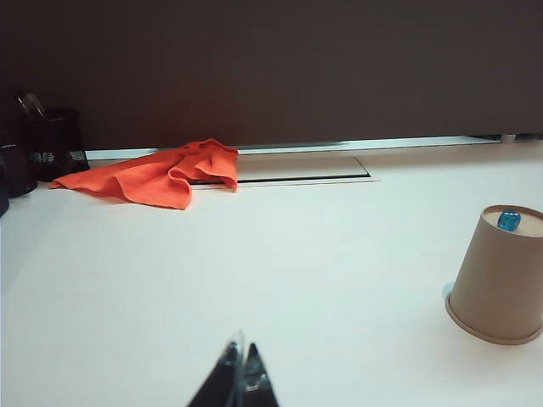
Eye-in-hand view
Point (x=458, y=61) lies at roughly 0.67 m from the camera.
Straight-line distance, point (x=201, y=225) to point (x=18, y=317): 0.21 m.
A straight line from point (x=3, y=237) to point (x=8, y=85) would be 0.30 m long.
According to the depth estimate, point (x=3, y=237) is 0.46 m from the camera.
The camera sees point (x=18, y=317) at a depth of 0.34 m.
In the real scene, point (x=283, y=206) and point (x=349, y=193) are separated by 0.10 m, point to point.
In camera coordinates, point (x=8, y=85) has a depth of 0.62 m.
